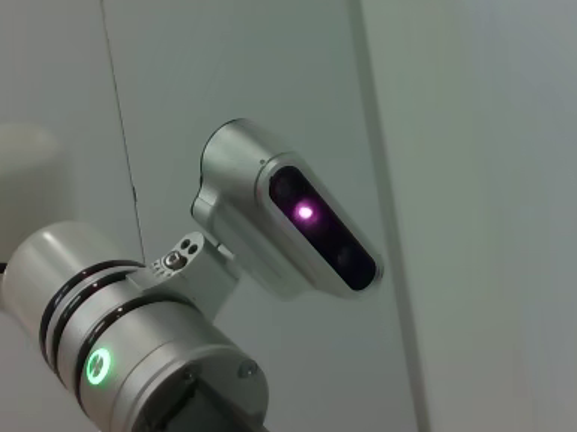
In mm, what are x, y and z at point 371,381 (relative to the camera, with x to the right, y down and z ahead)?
(129, 257, 1409)

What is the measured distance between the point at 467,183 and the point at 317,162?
1.346 ft

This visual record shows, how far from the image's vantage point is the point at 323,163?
1418 millimetres

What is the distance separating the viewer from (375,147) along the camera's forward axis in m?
1.416

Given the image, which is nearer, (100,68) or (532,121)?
(532,121)

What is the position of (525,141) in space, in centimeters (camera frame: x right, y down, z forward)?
(22.6, -7.1, 85.0)

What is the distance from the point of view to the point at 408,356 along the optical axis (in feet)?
4.629

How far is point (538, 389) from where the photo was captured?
92.2cm

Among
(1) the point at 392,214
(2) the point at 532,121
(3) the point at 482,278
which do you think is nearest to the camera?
(2) the point at 532,121

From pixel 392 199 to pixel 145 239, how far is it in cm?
38.6

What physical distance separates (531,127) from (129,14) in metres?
0.786

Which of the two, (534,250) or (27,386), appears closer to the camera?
(534,250)

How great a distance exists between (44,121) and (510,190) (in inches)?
31.33

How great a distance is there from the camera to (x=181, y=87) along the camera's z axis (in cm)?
141.9

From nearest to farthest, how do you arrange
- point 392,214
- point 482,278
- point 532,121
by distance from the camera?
point 532,121 < point 482,278 < point 392,214

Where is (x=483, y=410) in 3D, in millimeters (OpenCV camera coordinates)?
(243, 242, 1126)

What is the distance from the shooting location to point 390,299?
55.60 inches

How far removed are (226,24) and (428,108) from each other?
424 mm

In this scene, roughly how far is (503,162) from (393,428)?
63.1 centimetres

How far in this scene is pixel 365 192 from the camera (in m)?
1.417

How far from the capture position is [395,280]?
1.411 meters

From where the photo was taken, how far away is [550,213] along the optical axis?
827mm

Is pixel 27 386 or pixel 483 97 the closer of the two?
pixel 483 97
